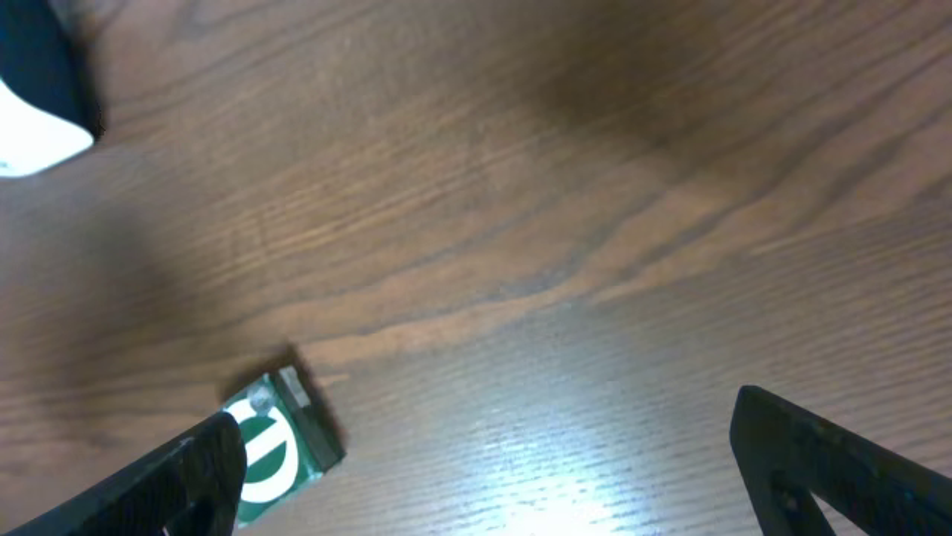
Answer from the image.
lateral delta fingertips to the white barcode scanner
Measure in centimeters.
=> 26.8 to the left
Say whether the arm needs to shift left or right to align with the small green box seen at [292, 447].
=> left
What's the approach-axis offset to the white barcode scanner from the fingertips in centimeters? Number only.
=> 23.8
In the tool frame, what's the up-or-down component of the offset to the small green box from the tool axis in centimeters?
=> 12.4 down
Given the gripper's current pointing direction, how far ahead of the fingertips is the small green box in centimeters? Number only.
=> 12.1
